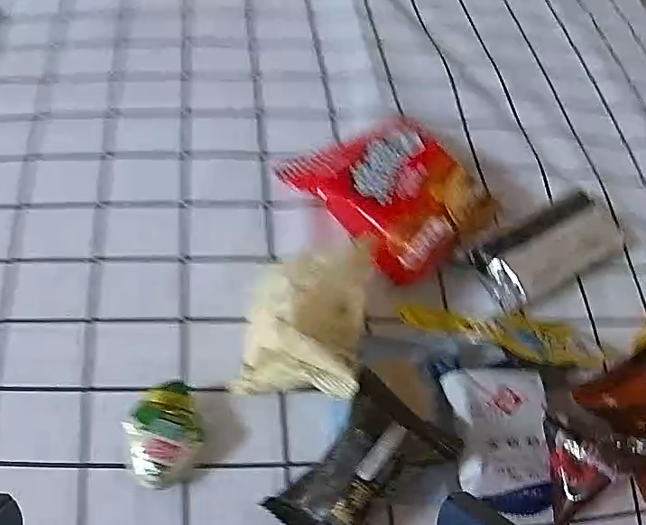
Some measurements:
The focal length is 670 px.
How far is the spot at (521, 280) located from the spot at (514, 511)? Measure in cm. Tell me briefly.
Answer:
Around 12.7 cm, point to point.
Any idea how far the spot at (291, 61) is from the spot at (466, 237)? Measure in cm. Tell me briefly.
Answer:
Roughly 18.6 cm in a straight line.
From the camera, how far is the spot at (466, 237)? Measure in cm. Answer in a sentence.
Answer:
It's 37.3 cm away.
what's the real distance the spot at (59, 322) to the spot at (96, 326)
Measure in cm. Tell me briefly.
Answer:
Around 2.0 cm.
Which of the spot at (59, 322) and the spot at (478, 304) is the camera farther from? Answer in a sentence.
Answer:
The spot at (478, 304) is more distant.
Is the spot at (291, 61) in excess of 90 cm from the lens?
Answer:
no
